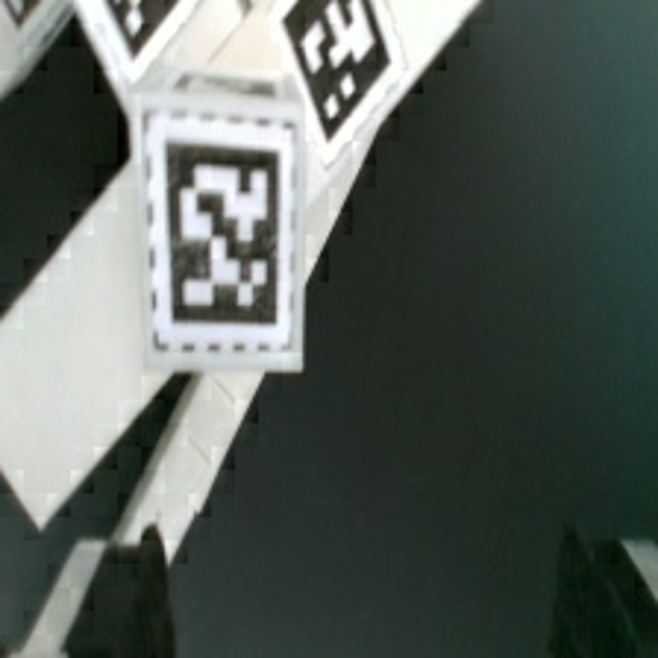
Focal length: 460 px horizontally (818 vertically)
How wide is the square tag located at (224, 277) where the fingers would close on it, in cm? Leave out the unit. 2.8
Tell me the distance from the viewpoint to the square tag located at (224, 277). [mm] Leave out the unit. 90
